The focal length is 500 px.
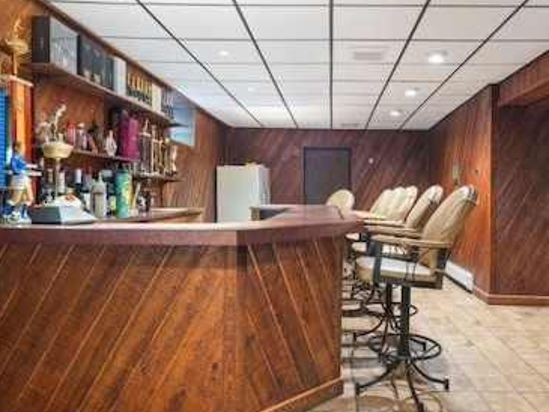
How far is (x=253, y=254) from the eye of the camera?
2.48 metres

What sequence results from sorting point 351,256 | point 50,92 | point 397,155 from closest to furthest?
1. point 50,92
2. point 351,256
3. point 397,155

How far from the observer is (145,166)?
5242mm

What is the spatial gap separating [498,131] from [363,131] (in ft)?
14.3

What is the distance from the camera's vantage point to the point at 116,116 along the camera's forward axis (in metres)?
4.60

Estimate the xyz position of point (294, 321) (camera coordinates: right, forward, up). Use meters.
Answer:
(0.11, 2.72, -0.62)

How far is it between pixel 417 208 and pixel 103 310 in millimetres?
2147

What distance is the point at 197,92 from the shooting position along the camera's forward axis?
6.32 meters

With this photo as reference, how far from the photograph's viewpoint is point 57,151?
332cm

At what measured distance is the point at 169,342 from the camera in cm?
249

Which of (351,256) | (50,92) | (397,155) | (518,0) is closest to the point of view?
(518,0)

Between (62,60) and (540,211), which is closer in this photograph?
(62,60)

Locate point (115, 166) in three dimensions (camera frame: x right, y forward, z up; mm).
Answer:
(-1408, 4699, 360)

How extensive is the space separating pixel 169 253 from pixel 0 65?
1.62 meters

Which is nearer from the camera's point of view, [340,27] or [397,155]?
[340,27]

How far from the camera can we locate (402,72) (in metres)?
5.01

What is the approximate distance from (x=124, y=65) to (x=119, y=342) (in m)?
2.72

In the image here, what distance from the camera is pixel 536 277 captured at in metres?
5.35

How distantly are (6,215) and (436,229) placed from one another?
2.28 metres

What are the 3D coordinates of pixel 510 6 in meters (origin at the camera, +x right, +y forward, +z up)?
(1.56, 3.14, 1.32)

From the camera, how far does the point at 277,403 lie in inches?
105

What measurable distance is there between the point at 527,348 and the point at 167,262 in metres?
3.06
